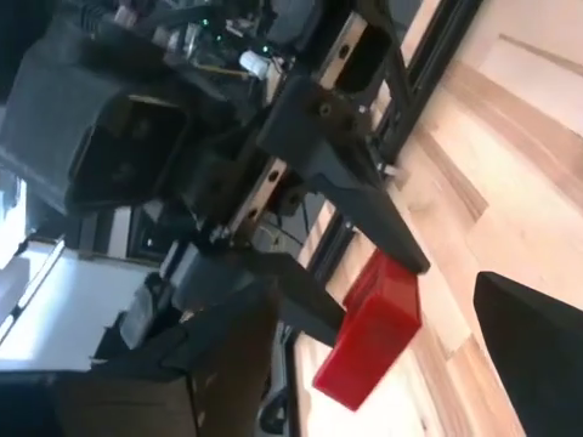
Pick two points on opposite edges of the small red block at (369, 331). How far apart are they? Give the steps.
Physical span ≈ 4.7 cm
Opposite edges: (328, 395), (409, 271)
Span in pixels = √((409 − 328)² + (395 − 271)²) = 148 px
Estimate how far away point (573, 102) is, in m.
0.318
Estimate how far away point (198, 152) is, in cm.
16.6
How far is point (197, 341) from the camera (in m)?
0.066
